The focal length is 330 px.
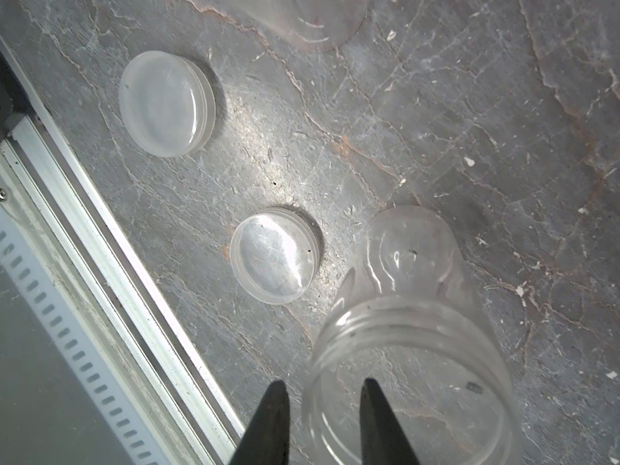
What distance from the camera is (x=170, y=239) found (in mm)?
232

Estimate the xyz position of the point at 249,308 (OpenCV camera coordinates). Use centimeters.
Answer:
(-4.1, 4.8, 22.9)

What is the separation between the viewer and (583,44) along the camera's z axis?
138mm

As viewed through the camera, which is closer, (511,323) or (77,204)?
(511,323)

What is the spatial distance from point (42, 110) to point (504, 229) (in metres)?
0.306

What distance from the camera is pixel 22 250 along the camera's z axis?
0.905ft

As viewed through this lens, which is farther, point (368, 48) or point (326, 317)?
point (326, 317)

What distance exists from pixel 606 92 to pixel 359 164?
0.384ft

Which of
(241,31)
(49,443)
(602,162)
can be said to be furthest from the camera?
(49,443)

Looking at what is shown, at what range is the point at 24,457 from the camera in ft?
1.166

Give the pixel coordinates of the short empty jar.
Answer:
(416,342)

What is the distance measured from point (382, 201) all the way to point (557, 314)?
109mm

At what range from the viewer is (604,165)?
0.148 metres

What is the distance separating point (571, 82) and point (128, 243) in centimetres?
28.1

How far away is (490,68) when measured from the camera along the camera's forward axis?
0.495ft

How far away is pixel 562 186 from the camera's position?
0.155 metres

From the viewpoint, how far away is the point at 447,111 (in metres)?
0.161

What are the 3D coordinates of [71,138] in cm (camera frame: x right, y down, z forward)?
(-16.4, -6.1, 23.3)
